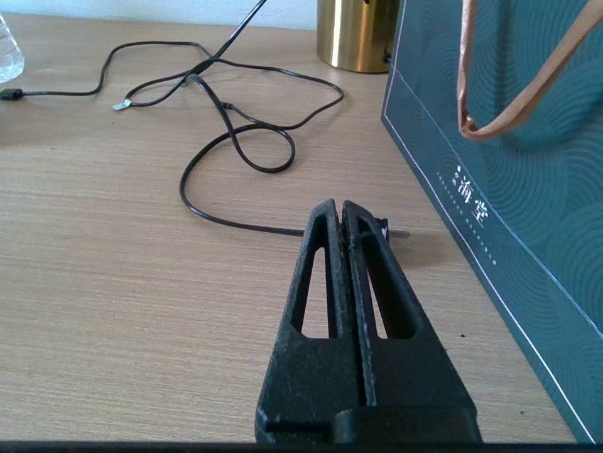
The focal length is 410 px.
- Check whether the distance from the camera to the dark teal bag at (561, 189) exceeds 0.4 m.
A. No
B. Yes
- A.
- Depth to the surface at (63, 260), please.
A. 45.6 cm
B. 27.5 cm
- B.
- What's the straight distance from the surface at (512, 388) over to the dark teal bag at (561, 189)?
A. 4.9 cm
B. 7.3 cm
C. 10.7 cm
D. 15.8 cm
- C.
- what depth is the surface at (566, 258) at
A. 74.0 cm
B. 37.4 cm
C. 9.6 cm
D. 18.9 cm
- D.
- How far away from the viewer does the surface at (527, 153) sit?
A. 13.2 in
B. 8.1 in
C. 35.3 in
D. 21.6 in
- B.
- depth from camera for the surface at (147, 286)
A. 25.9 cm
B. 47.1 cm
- A.
